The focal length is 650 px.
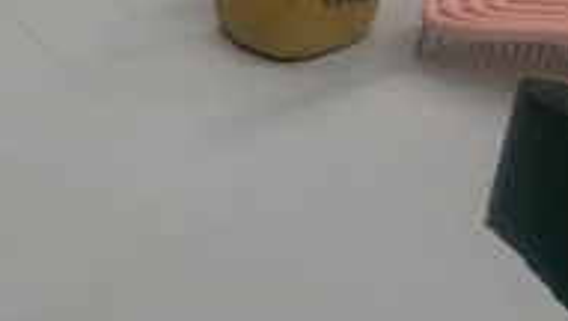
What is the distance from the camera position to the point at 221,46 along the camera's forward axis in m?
0.33

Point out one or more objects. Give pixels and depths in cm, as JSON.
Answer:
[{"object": "brush", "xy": [566, 16], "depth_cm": 31.2}]

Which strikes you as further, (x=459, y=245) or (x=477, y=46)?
(x=477, y=46)

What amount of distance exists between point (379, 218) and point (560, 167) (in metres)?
0.15

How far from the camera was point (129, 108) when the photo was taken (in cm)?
27.1

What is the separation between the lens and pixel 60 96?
27.2cm

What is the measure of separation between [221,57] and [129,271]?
147mm

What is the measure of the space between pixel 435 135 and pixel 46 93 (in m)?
0.17

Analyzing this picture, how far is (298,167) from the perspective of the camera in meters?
0.25

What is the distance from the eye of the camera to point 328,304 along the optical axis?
0.20m

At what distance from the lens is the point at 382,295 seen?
20.6 cm

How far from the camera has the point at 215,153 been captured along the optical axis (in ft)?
0.83

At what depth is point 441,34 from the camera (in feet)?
1.02

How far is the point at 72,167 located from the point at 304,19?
13.2cm

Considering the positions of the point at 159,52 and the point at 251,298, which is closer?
the point at 251,298

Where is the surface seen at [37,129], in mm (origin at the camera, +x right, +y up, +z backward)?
(-101, 13, -251)

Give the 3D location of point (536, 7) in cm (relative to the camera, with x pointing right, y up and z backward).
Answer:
(11.1, 7.0, -31.8)

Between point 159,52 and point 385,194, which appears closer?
point 385,194
